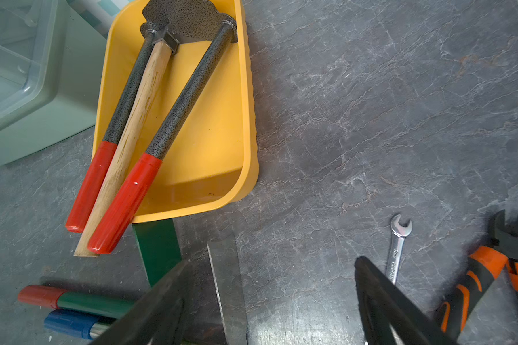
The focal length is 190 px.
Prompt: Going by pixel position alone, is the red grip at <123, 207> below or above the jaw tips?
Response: Above.

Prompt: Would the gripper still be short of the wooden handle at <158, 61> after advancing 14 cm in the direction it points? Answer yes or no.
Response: Yes.

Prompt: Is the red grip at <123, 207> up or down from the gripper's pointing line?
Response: down

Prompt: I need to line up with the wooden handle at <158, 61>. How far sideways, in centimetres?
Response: 20 left

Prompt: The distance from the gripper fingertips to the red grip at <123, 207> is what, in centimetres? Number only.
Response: 20

